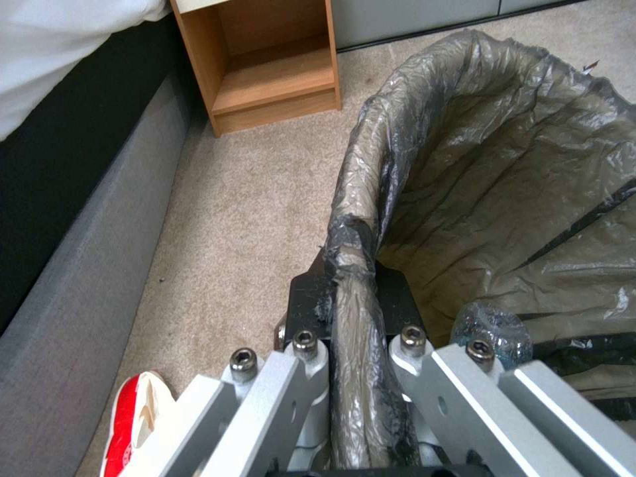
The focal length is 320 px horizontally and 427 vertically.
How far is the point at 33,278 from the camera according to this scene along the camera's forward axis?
0.452 meters

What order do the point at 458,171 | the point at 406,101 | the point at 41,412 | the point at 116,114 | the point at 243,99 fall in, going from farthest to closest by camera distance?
the point at 243,99
the point at 116,114
the point at 41,412
the point at 458,171
the point at 406,101

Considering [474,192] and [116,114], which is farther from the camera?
[116,114]

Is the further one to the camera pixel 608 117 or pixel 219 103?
pixel 219 103

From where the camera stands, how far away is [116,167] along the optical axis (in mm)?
612

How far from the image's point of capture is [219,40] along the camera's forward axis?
3.272 ft

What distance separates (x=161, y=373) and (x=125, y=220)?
23.2 cm

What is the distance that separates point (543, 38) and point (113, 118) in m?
1.114

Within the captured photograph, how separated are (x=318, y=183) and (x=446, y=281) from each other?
549mm

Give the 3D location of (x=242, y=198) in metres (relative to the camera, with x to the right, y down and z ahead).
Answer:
(-0.178, -0.079, 0.770)

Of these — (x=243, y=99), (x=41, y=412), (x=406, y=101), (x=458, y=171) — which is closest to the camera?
(x=406, y=101)

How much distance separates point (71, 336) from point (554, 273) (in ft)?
1.958

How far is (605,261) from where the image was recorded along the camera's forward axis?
0.181 meters

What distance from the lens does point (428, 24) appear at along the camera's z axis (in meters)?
1.061

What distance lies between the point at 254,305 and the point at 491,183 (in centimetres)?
47.3

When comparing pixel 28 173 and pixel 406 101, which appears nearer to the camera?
pixel 406 101

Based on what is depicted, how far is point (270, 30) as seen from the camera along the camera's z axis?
3.449 ft

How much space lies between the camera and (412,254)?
216mm

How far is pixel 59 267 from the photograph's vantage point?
1.574 feet

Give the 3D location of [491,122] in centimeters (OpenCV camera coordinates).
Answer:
(9.3, -4.9, 17.3)

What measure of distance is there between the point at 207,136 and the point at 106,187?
41.6 cm

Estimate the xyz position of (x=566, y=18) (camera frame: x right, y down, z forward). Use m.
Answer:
(0.734, -0.499, 0.955)

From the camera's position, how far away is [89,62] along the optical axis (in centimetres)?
55.7
